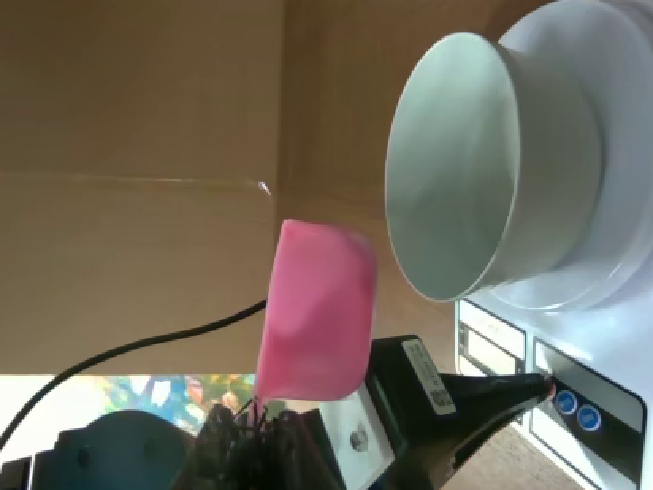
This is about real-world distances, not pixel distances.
**Question:** Distance of the spot at pixel (233, 110) relative to the spot at pixel (183, 341)? Tell me briefly.
**Answer:** The distance is about 19.0 in.

**Question:** How far off is the spot at pixel (183, 341) from whoever took this picture? Tell me briefly.
**Answer:** I'd say 41.1 in.

**Question:** What is the distance between the spot at pixel (528, 422) and the spot at pixel (32, 138), measured point to point? Tell me briefly.
**Answer:** About 37.5 in apart.

**Question:** I'd like to know which is nearer the camera: the spot at pixel (395, 360) or the spot at pixel (233, 110). Tell me briefly.
**Answer:** The spot at pixel (395, 360) is in front.

**Question:** What's the depth of the spot at pixel (76, 467) in this frame? Tell me briefly.
**Answer:** Close to 7.1 in.

**Question:** Does the spot at pixel (32, 138) or the spot at pixel (528, 422) sit farther from the camera? Tell me briefly.
**Answer:** The spot at pixel (32, 138), by depth.

